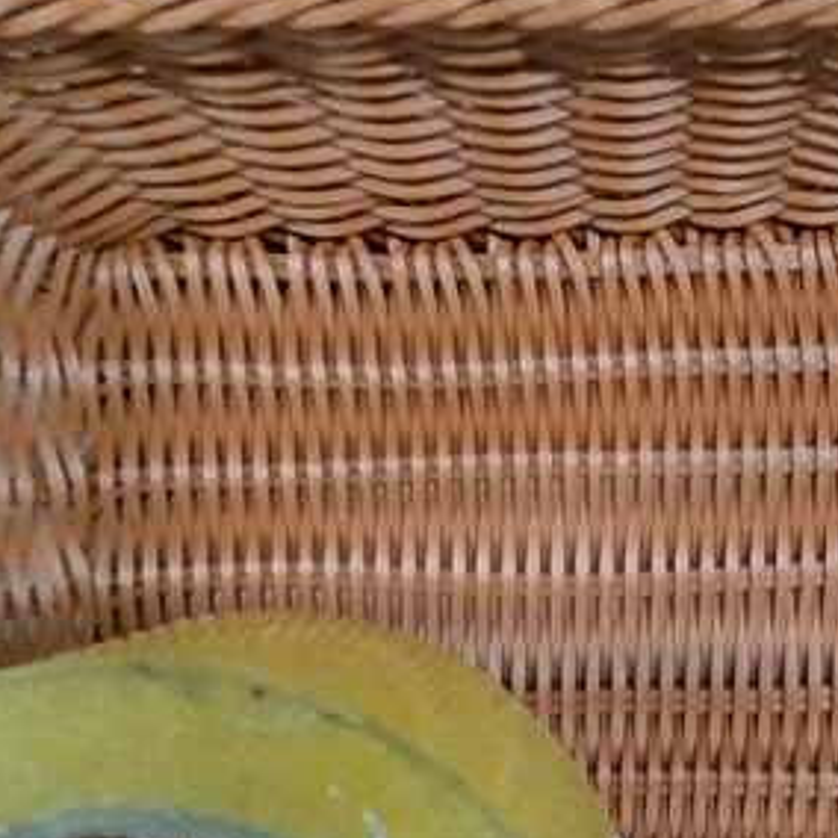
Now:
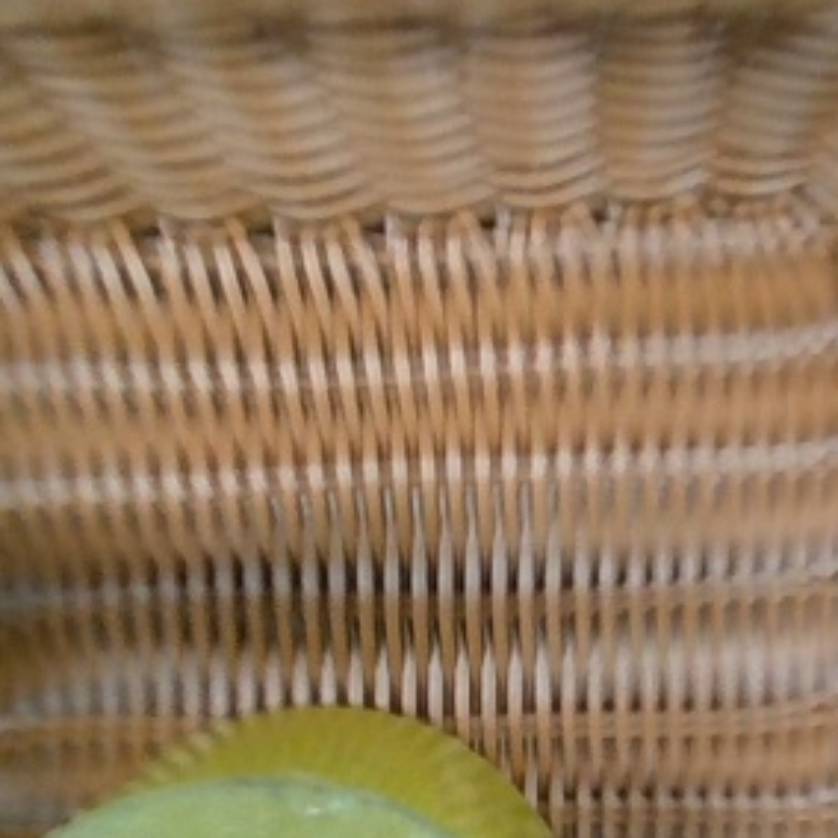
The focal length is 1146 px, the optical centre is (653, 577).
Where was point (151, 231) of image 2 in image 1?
[282, 246]
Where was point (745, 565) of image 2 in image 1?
[807, 553]
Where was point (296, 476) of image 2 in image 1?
[400, 463]
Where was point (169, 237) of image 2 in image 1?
[297, 251]
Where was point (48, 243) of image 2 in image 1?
[191, 255]
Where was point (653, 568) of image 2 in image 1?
[723, 554]
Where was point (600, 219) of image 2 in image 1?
[681, 242]
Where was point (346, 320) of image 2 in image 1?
[452, 324]
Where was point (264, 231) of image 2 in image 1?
[382, 248]
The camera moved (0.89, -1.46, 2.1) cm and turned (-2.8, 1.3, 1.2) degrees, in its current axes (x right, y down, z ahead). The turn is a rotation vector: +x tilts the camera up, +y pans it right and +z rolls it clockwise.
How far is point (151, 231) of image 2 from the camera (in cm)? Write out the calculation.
Match in image 1: (282, 246)
Lens distortion: small
Without the rotation = (282, 246) rotated by (2.8, -1.3, -1.2) degrees = (239, 190)
Shift in x = 239 - 151 = 88 px
Pixels from centre = 239 - 653 = -414 px
Depth = (focal length * move right - pixels from centre * move ahead) / shift = (1146 * 0.89 - (-414) * 2.1) / 88 = (1019.94 - (-869.4)) / 88 = 1889.34 / 88 = 21.5 cm
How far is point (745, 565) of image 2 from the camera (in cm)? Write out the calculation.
Match in image 1: (807, 553)
Lens distortion: small
Without the rotation = (807, 553) rotated by (2.8, -1.3, -1.2) degrees = (780, 494)
Shift in y = 494 - 565 = -71 px
Pixels from centre = 494 - 577 = -83 px
Depth = (focal length * move down - pixels from centre * move ahead) / shift = (1146 * (-1.46) - (-83) * 2.1) / (-71) = (-1673.16 - (-174.3)) / (-71) = -1498.86 / (-71) = 21.1 cm
